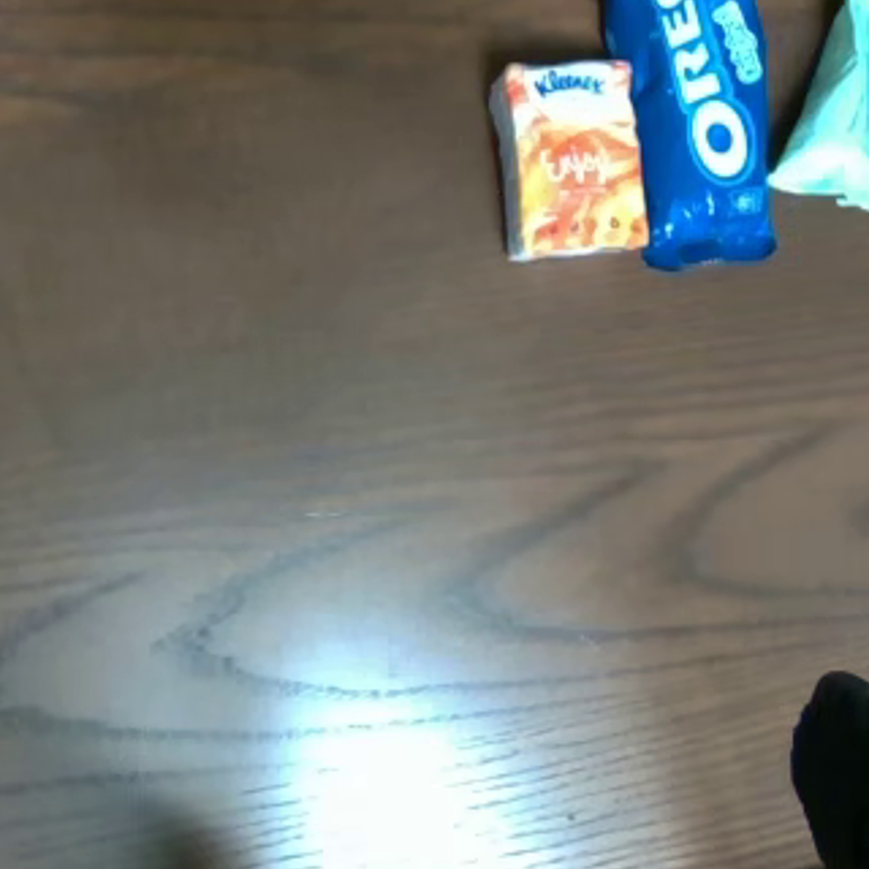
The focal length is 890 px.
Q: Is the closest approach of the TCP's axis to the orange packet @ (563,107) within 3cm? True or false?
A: false
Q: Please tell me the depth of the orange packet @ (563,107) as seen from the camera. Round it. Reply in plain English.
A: It's roughly 34cm from the lens.
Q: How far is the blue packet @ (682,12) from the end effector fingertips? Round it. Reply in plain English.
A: Approximately 33cm.
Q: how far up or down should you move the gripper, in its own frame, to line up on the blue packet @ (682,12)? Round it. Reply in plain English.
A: Move 6cm up.
